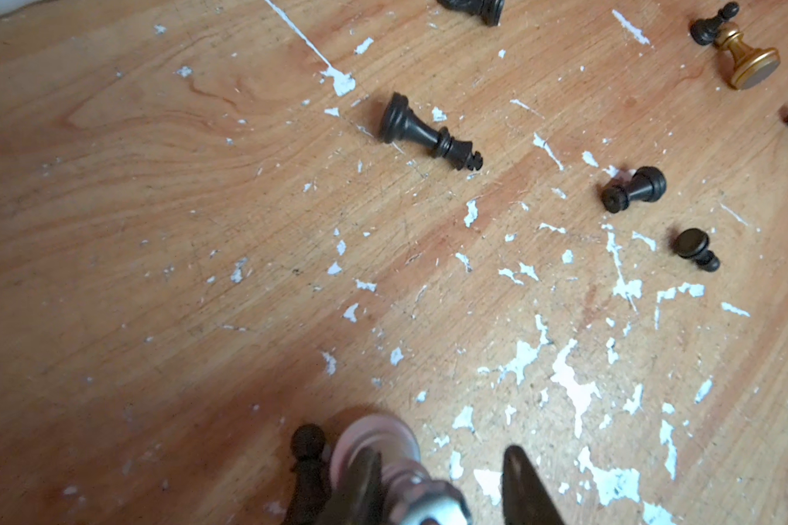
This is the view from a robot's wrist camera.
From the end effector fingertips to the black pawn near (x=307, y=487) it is 56 mm.
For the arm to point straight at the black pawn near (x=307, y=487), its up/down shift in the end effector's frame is 33 mm down.
